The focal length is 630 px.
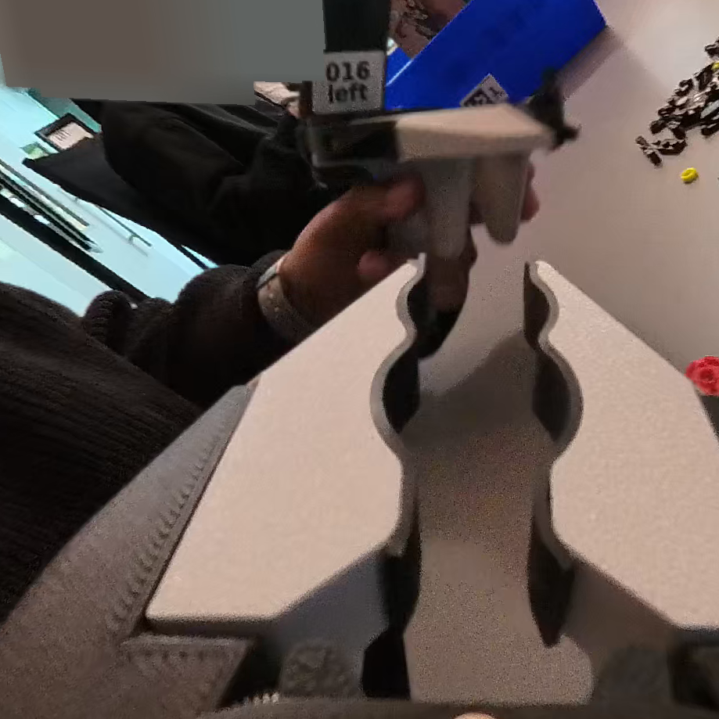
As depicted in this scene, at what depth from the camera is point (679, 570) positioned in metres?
0.06

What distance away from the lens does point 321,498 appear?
80 mm

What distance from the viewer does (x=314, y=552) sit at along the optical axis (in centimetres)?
7.4

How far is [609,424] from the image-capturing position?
0.08 metres

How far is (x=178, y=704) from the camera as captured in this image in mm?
63

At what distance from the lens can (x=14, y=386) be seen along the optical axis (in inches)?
12.90

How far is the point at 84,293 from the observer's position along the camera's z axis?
472.8 cm
